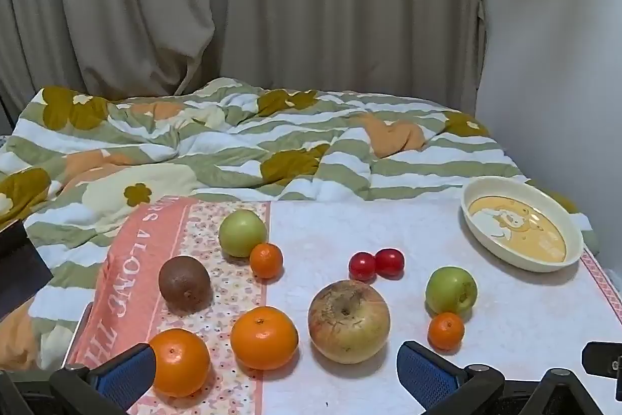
the large yellowish apple at [347, 320] depth estimate - 29.4 centimeters
the large yellowish apple at [347, 320] / the brown kiwi at [185, 286] distance - 15.9 centimeters
required jaw opening for the large yellowish apple at [347, 320] - 6.8 centimeters
the brown kiwi at [185, 286] observed depth - 35.6 centimeters
